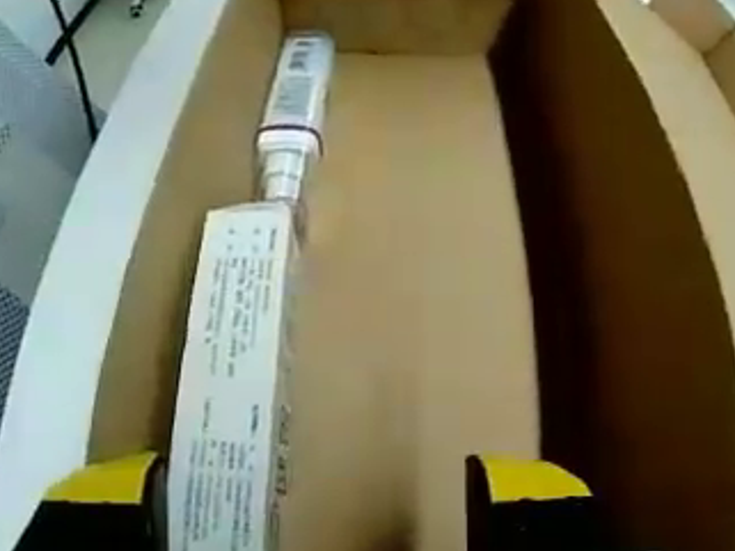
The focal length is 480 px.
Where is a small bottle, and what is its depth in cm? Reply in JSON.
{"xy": [291, 133], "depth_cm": 21.3}
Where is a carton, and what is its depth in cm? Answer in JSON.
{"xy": [580, 259], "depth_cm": 17.3}
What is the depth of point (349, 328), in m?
0.193
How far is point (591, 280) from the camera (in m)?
0.163
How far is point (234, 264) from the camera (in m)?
0.142
